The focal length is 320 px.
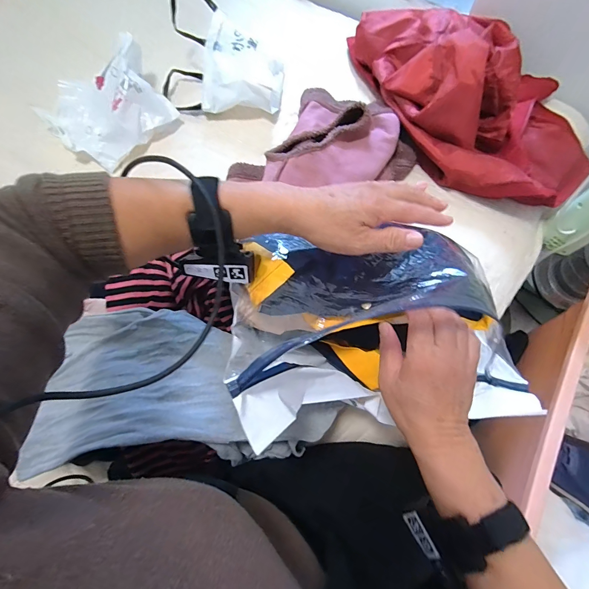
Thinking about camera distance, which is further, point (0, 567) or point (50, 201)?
point (50, 201)

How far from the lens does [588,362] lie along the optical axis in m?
0.827

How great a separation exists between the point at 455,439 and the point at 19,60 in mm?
1613

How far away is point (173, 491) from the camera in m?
0.230

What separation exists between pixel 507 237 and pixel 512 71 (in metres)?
0.298

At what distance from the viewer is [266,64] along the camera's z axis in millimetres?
775

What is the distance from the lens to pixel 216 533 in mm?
214

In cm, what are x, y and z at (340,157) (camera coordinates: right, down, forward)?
(8.8, -26.1, 60.5)

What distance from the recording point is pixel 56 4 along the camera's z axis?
108.6 centimetres

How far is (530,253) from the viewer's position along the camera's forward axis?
658 millimetres

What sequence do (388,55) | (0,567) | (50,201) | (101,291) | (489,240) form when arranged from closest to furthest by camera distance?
(0,567) < (50,201) < (101,291) < (489,240) < (388,55)

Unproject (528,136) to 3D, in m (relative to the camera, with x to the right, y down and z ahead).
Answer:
(0.524, -0.353, 0.707)

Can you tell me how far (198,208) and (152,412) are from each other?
247 millimetres

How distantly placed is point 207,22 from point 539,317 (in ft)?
4.261

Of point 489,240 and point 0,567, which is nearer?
point 0,567

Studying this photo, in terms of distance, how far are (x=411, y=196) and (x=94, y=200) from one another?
0.280 m

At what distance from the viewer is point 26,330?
0.193 metres

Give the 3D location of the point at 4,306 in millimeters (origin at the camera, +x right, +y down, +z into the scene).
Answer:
(-167, 7, 185)

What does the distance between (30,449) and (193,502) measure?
0.957 ft

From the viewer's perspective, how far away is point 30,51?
1.089 meters

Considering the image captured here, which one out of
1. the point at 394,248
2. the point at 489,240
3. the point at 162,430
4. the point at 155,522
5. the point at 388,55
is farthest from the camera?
the point at 388,55

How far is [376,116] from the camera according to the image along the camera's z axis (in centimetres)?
70.7

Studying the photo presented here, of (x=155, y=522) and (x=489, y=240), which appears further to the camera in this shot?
(x=489, y=240)
